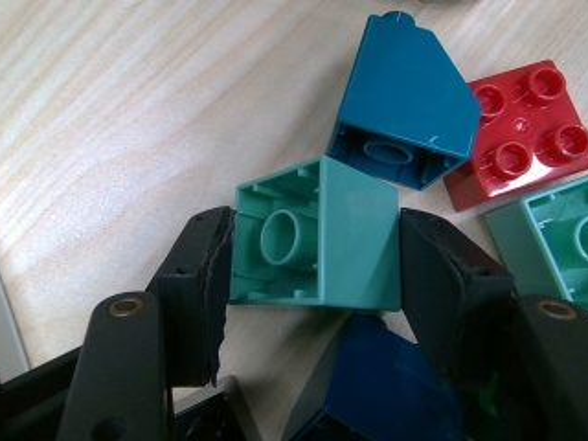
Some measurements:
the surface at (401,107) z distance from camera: 9.4 cm
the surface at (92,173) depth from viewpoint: 12.1 cm
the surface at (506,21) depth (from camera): 13.2 cm
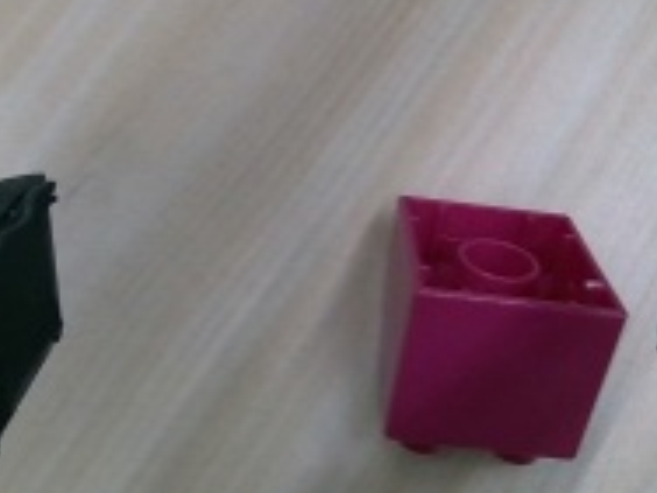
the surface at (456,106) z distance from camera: 15.4 cm
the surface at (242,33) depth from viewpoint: 15.4 cm
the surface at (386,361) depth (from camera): 13.4 cm
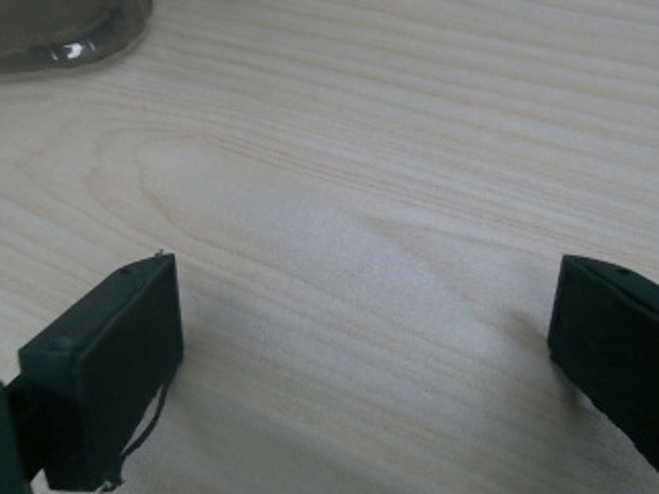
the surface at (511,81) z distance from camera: 14.6 cm
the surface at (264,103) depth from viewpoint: 14.2 cm
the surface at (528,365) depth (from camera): 10.3 cm
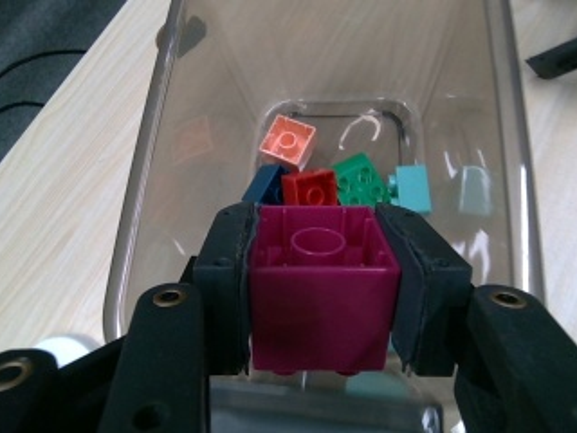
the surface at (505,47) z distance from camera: 16.5 cm
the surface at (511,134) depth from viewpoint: 15.1 cm
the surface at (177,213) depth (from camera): 20.1 cm
